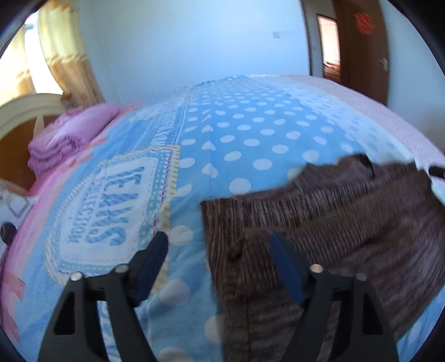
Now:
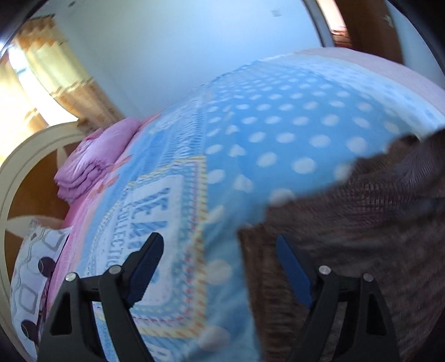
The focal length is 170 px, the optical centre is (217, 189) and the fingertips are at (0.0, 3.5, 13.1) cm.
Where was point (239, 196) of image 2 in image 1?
[206, 179]
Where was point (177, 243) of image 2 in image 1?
[146, 211]
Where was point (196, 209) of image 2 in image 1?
[166, 186]
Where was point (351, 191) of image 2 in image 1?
[299, 187]
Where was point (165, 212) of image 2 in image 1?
[138, 186]
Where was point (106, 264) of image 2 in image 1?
[72, 232]
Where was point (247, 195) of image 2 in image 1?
[212, 179]
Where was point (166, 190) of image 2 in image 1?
[141, 169]
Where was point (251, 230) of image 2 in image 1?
[212, 201]
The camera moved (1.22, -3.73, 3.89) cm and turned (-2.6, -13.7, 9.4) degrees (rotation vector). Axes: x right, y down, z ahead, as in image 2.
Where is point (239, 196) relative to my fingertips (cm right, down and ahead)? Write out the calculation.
Same point in image 1: (206, 179)
Lens distortion: small
With the camera's turn undone = (206, 179) rotated by (2.6, 13.7, -9.4) degrees = (245, 170)
Parallax in y = 170 - 196 = -26 px
Pixels from centre = 170 - 189 = -19 px
Depth = (focal length × move down - pixels from centre × move ahead) / parallax = (170 × (-3.73) - (-19) × 3.89) / (-26) = (-634.1 - (-73.91)) / (-26) = -560.19 / (-26) = 21.5 cm
Right of the camera = (x - centre x) × depth / focal length = (239 - 217) × 21.5 / 170 = 2.8 cm
Down from the camera = (y - centre y) × depth / focal length = (196 - 189) × 21.5 / 170 = 0.9 cm
Offset = (right, down, depth) - fingertips = (2.8, 0.9, 21.5) - (0.0, 3.5, 13.1) = (2.8, -2.6, 8.4) cm
Between the fingers? no
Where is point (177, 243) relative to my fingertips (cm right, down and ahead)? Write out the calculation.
Same point in image 1: (146, 211)
Lens distortion: small
With the camera's turn undone = (146, 211) rotated by (2.6, 13.7, -9.4) degrees = (194, 209)
Parallax in y = 209 - 243 = -34 px
Pixels from centre = 209 - 189 = 20 px
Depth = (focal length × move down - pixels from centre × move ahead) / parallax = (170 × (-3.73) - 20 × 3.89) / (-34) = (-634.1 - 77.8) / (-34) = -711.9 / (-34) = 20.9 cm
Right of the camera ≈ -5.3 cm
Down from the camera ≈ 7.0 cm
Offset = (right, down, depth) - fingertips = (-5.3, 7.0, 20.9) - (0.0, 3.5, 13.1) = (-5.3, 3.5, 7.8) cm
Between the fingers? no
